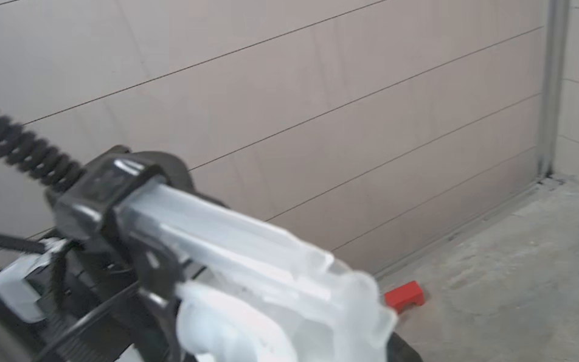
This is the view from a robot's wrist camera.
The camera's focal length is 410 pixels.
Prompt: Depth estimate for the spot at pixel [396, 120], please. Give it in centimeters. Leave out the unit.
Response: 69.5

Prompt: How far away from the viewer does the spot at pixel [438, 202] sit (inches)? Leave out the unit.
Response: 32.0

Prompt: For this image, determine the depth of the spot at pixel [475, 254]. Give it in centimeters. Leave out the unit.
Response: 71.8

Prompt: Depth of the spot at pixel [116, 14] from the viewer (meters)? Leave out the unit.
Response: 0.516

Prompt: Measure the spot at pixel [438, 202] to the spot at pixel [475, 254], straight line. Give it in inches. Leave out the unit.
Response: 5.1

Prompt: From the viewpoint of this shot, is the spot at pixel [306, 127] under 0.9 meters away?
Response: yep

